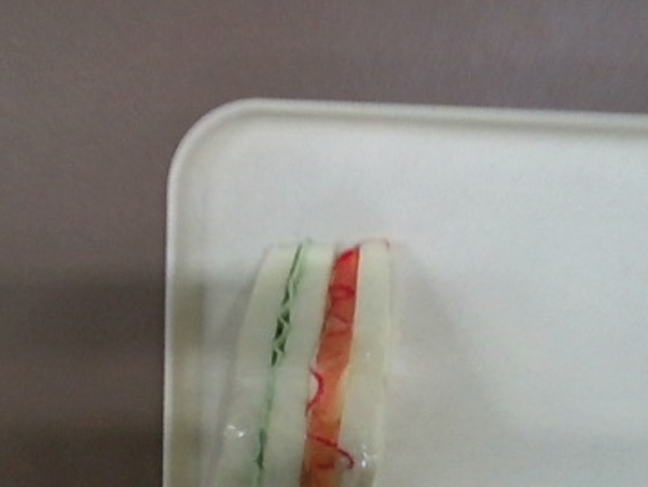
Q1. I want to know how far the surface at [102, 442] is from the camera. Answer in mm.
A1. 292

Q2. depth from camera for the surface at [638, 319]
Answer in mm.
A2. 262

Q3. please estimate depth for the surface at [58, 286]
Answer in mm.
A3. 287

Q4. What's the z-distance of the surface at [636, 455] from the camera, in mm?
A4. 266

Q5. Give me the depth of the surface at [395, 11]. Answer in mm.
A5. 263

Q6. The surface at [29, 223] closer than 500 millimetres to the lens?
A6. Yes

